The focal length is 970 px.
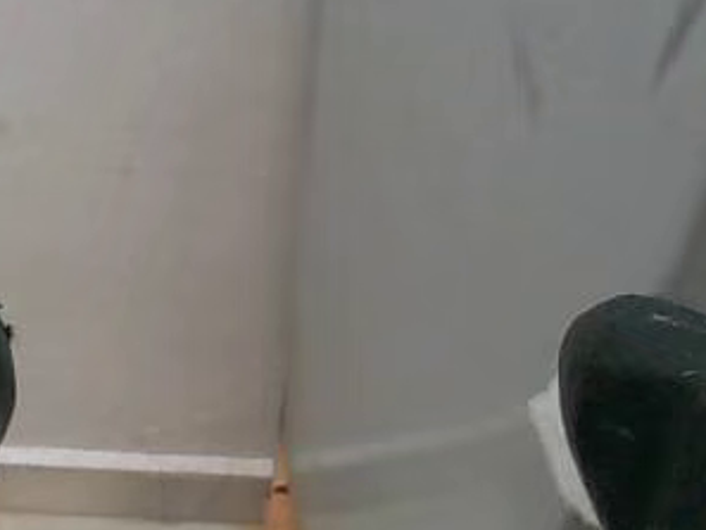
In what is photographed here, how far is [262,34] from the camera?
2.163 feet

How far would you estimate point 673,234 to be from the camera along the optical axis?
0.206 m

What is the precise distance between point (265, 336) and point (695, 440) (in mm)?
752

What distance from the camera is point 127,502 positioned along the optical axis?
928 mm

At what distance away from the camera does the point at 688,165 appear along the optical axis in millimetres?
198

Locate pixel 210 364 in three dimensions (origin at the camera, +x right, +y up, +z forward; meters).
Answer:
(-0.126, -0.088, 0.842)

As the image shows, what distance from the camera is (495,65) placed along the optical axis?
0.298m

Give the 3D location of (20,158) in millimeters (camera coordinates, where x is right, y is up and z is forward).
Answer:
(-248, 80, 700)

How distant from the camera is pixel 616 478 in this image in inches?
3.71

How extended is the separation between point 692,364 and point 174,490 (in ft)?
2.915

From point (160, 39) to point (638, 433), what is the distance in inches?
23.96

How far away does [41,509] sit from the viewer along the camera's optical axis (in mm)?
926

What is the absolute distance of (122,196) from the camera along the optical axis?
73.0 centimetres

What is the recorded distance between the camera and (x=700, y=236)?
0.674 ft

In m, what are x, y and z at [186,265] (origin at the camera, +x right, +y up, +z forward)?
(-0.135, -0.001, 0.777)

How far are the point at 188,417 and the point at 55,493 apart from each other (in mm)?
165

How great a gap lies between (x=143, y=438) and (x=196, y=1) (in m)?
0.432
